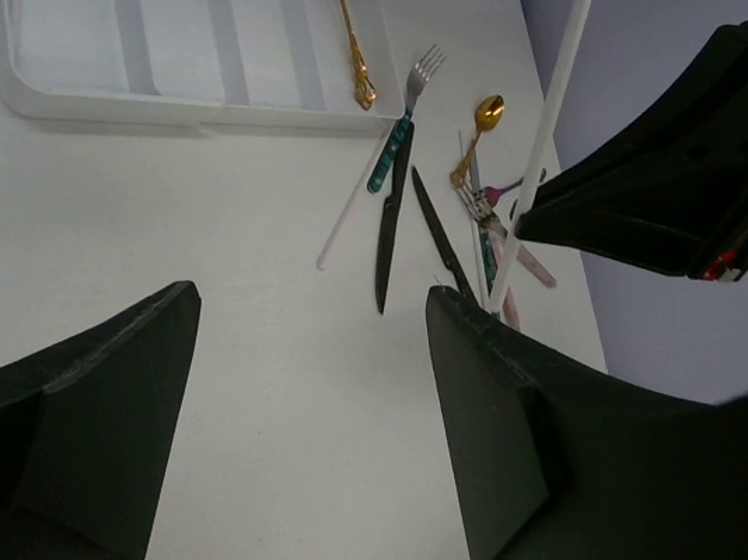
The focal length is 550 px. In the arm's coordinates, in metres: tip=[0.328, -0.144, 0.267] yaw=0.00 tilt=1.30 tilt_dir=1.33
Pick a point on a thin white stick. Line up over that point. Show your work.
Thin white stick: at (532, 188)
Spot straight below the gripper: (54, 361)
Offset right in the image ~ 0.132 m
Offset up in the image ~ 0.070 m
Image right, in the arm's axes = (cos(yaw), sin(yaw)) = (cos(0.00), sin(0.00)) = (1.000, 0.000)
Image up, in the arm's axes = (-sin(yaw), cos(yaw)) = (0.000, 1.000)
Move = offset right * image right + offset up * image up = 0.132 * (1.000, 0.000) + 0.070 * (0.000, 1.000) = (0.132, 0.070) m
Target = tip + move = (0.328, -0.144) + (0.132, 0.070) = (0.460, -0.074) m
Distance to move = sqrt(0.132**2 + 0.070**2) = 0.149 m
Lined up already (within 0.02 m)? 0.149 >= 0.02, so no
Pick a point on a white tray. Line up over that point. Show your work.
White tray: at (147, 6)
Spot straight below the gripper: (54, 361)
Offset right in the image ~ 0.021 m
Offset up in the image ~ 0.265 m
Image right, in the arm's axes = (cos(yaw), sin(yaw)) = (cos(0.00), sin(0.00)) = (1.000, 0.000)
Image up, in the arm's axes = (-sin(yaw), cos(yaw)) = (0.000, 1.000)
Move = offset right * image right + offset up * image up = 0.021 * (1.000, 0.000) + 0.265 * (0.000, 1.000) = (0.021, 0.265) m
Target = tip + move = (0.328, -0.144) + (0.021, 0.265) = (0.349, 0.121) m
Distance to move = sqrt(0.021**2 + 0.265**2) = 0.266 m
Lined up already (within 0.02 m)? 0.266 >= 0.02, so no
